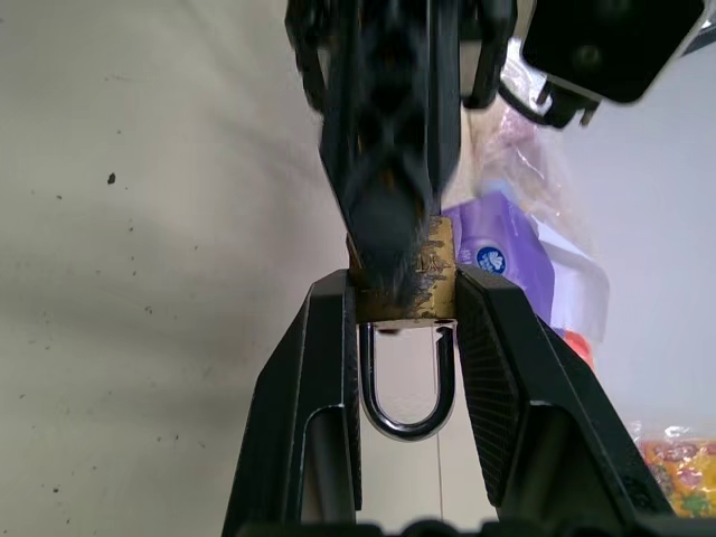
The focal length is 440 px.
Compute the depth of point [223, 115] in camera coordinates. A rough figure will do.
223 mm
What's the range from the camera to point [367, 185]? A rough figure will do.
85 mm
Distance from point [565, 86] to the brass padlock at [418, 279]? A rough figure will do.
97 mm
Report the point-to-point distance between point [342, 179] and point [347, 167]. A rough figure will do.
3 mm
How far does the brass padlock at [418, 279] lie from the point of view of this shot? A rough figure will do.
90 mm
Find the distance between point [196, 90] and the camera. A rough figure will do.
214 mm
